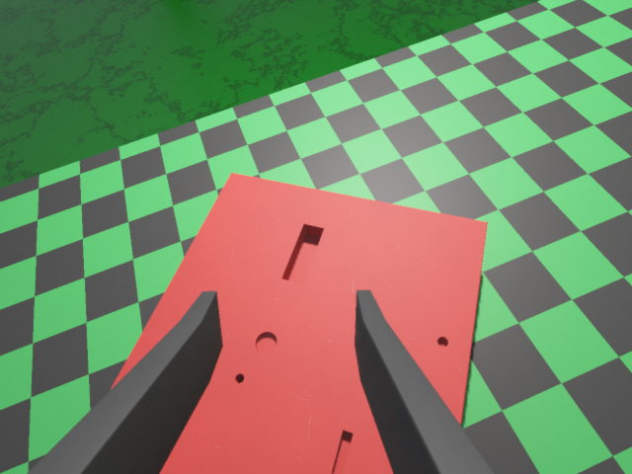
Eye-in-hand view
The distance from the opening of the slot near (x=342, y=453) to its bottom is 0.5 cm.
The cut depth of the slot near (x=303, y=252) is 1.2 cm.
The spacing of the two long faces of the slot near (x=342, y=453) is 0.5 cm.
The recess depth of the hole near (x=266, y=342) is 0.4 cm.
